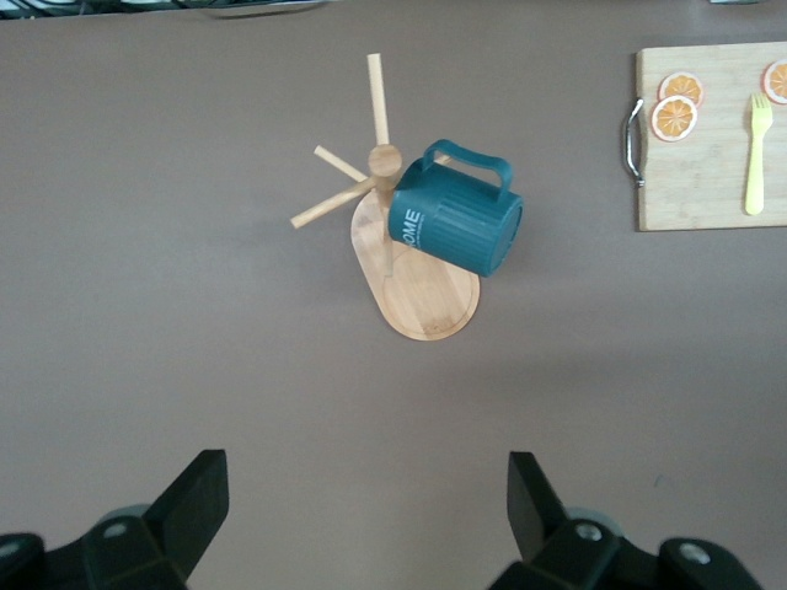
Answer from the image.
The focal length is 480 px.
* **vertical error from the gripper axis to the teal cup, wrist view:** 10.9 cm up
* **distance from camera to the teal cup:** 38.9 cm
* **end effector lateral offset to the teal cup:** 6.1 cm to the right
